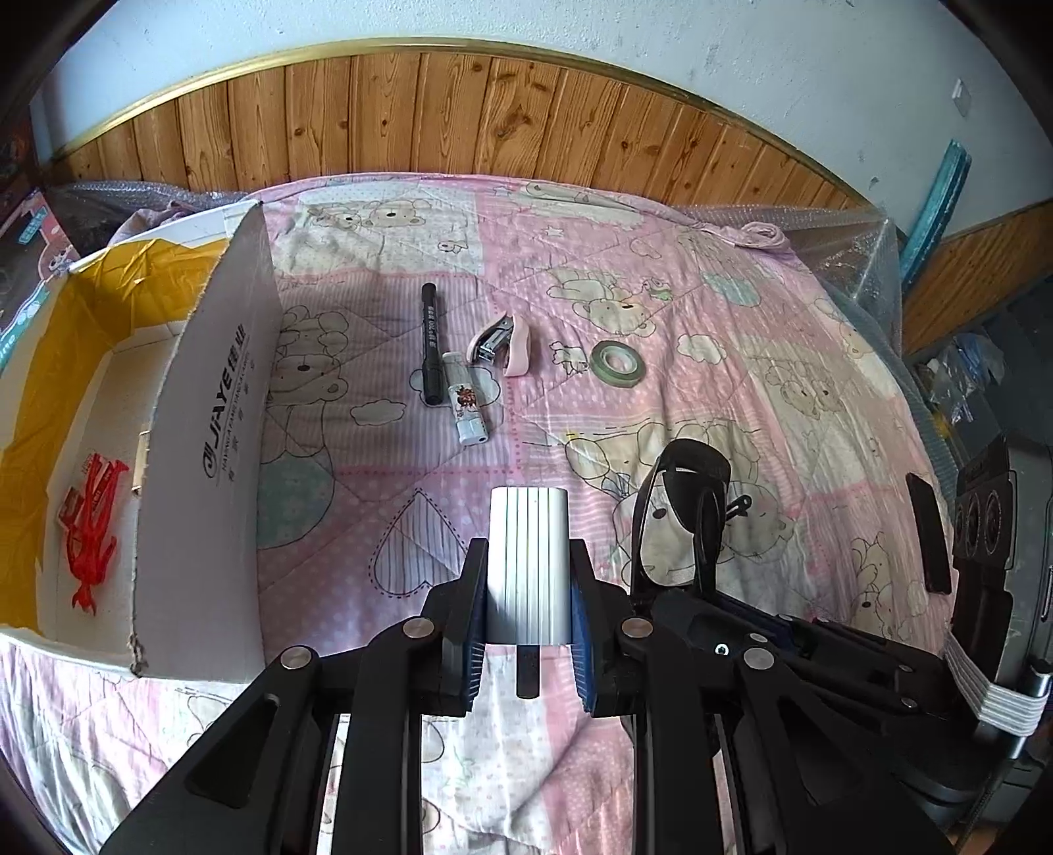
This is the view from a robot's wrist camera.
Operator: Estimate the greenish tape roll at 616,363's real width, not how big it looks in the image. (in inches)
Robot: Looks like 2.0 in.
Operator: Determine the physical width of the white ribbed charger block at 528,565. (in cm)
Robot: Just about 2.1 cm.
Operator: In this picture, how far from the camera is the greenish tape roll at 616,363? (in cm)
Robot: Roughly 34.6 cm from the viewpoint.
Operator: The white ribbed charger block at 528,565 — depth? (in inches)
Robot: Around 3.8 in.
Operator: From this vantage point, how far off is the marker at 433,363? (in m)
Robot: The camera is 0.291 m from the marker at 433,363.
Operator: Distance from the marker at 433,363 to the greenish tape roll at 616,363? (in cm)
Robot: Best guess: 15.8 cm.
